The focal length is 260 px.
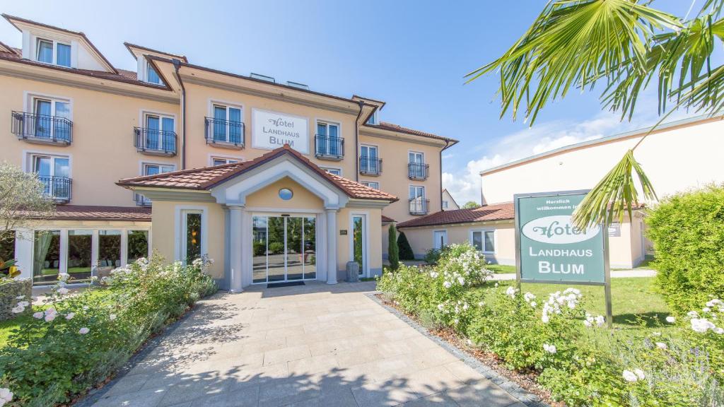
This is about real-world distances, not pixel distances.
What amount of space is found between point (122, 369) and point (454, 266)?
27.1 feet

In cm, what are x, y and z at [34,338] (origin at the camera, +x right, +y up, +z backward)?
(-430, -178, -339)

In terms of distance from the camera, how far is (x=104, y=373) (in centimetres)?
364

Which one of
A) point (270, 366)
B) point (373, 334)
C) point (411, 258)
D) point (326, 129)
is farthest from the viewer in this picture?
point (411, 258)

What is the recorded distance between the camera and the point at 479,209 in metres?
20.2

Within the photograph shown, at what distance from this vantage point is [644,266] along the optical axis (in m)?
13.5

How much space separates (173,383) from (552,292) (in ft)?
33.3

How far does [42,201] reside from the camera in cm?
991

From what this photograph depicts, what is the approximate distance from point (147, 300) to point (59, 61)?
18030 mm

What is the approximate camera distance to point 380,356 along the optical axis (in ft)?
14.3

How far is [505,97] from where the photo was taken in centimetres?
303

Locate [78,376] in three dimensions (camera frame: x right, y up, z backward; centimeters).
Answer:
(-376, -230, -342)

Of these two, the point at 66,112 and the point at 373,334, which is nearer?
the point at 373,334

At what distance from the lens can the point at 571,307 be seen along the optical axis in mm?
3711

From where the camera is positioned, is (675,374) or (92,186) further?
(92,186)

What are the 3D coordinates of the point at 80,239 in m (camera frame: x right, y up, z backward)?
(-12.79, -1.63, -11.77)

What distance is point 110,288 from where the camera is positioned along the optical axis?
5.71 meters

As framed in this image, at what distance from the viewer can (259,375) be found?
152 inches

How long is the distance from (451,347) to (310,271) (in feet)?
23.5

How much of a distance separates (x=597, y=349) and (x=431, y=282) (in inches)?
126

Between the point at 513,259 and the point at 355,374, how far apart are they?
14538mm

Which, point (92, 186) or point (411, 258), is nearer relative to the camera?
point (92, 186)

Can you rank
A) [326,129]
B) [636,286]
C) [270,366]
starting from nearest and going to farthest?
[270,366] < [636,286] < [326,129]
